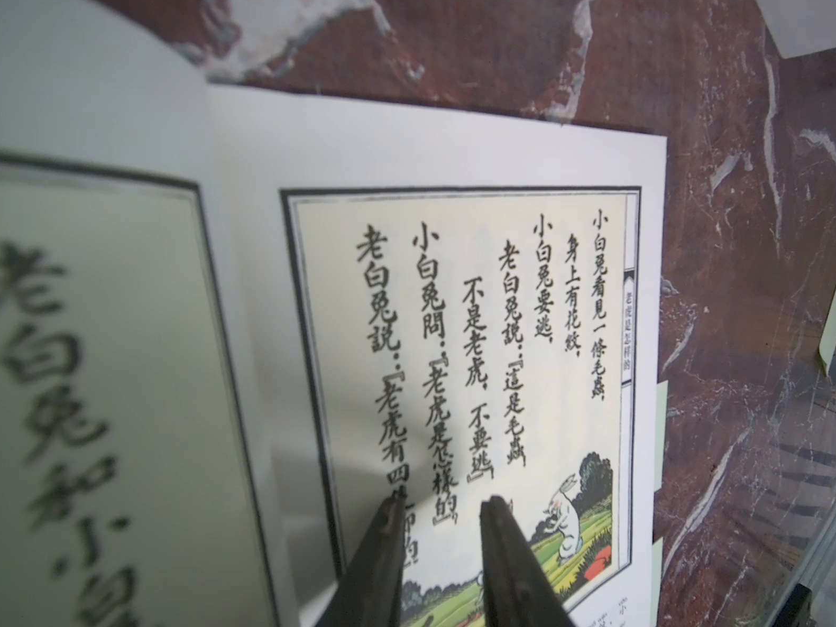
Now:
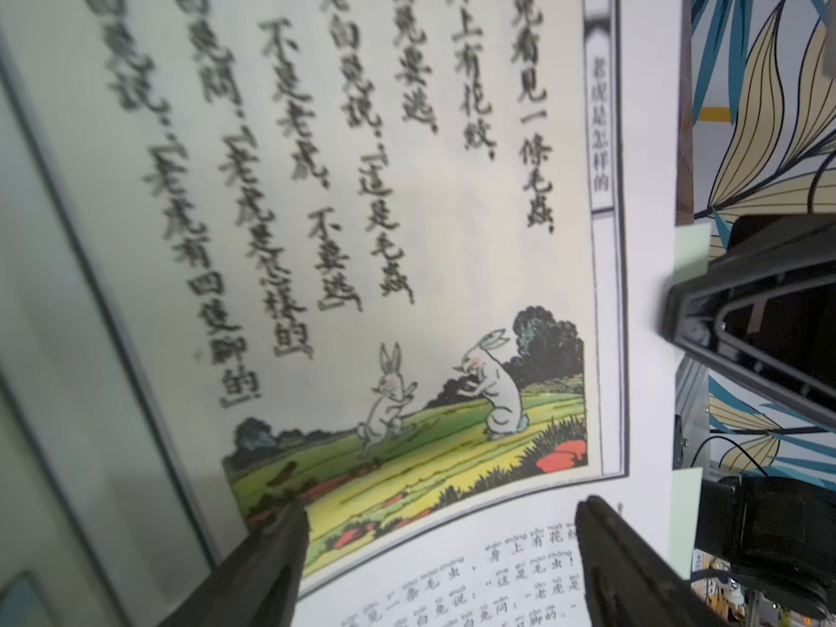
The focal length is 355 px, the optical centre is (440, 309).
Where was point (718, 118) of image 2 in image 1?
out of view
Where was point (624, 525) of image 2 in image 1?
moved
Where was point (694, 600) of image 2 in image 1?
on the gripper
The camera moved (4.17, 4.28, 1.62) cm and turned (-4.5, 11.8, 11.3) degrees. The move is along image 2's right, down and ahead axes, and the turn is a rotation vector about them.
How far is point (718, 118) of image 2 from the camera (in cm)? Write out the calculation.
Same point in image 1: out of view, so can't triangulate
Estimated depth ~ 46.9 cm
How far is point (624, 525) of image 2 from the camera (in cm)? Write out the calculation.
Same point in image 1: it moved, so can't triangulate
Estimated depth ~ 8.0 cm
